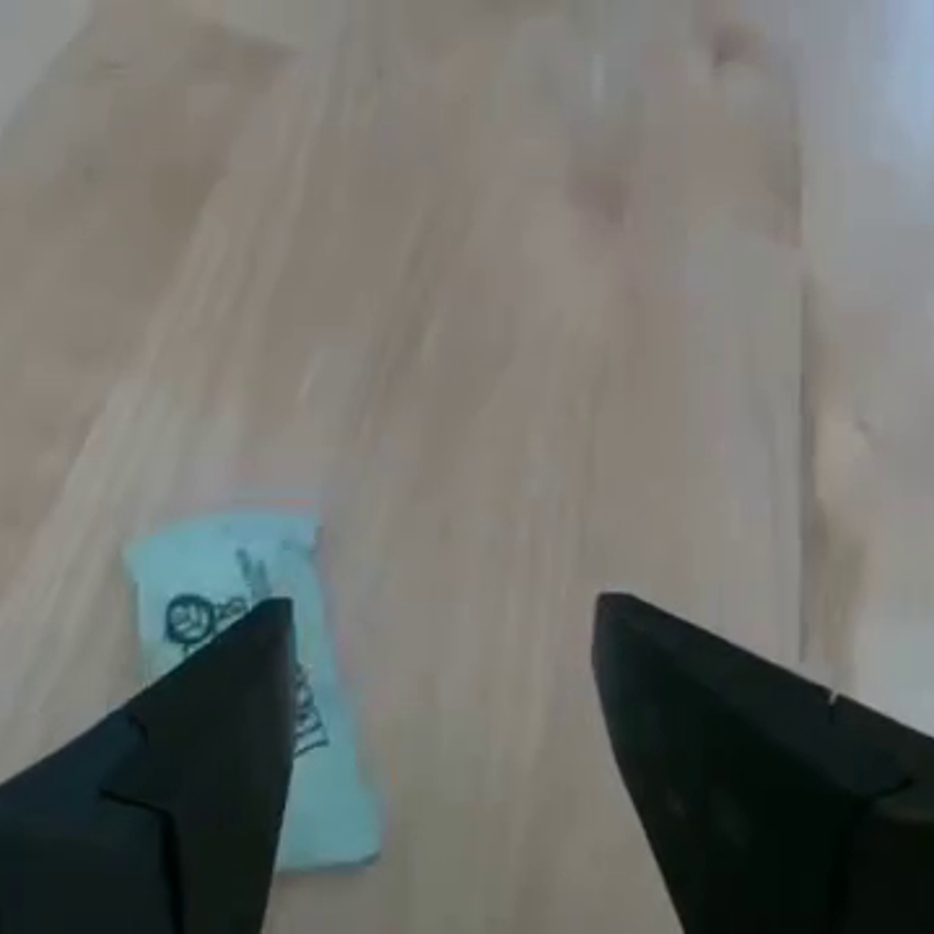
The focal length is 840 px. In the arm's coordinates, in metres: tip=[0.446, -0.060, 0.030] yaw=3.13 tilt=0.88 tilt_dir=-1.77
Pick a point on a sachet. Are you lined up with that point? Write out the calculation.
Sachet: at (333, 774)
Where the gripper would land if lowered straight down: (389, 681)
Gap right in the image ≈ -0.008 m
Gap up in the image ≈ -0.014 m
Image right, in the arm's axes = (cos(yaw), sin(yaw)) = (cos(3.13), sin(3.13)) = (-1.000, 0.012)
Image up, in the arm's axes = (-sin(yaw), cos(yaw)) = (-0.012, -1.000)
Move = gap right * image right + gap up * image up = -0.008 * (-1.000, 0.012) + (-0.014) * (-0.012, -1.000) = (0.008, 0.014) m
New position = tip + move = (0.446, -0.060) + (0.008, 0.014) = (0.454, -0.046) m
Distance to move = sqrt(0.008^2 + 0.014^2) = 0.016 m
Lined up (within 0.02 m)? 0.016 < 0.02, so yes
